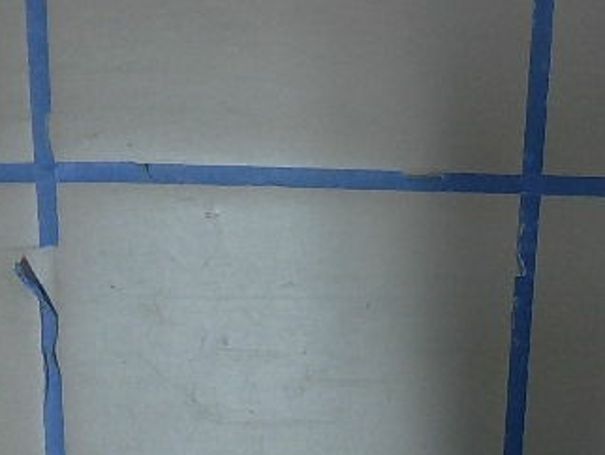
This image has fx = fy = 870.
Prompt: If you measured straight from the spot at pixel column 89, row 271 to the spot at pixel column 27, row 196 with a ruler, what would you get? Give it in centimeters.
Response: Approximately 4.8 centimeters.

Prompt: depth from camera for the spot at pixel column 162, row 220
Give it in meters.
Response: Approximately 0.445 meters.

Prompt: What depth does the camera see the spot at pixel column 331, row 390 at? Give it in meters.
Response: Approximately 0.452 meters.

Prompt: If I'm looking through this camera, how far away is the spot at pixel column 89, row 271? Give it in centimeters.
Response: Approximately 45.3 centimeters.

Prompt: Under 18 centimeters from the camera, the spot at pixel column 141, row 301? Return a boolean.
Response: False

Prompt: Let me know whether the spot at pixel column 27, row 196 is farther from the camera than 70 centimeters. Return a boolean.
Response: False

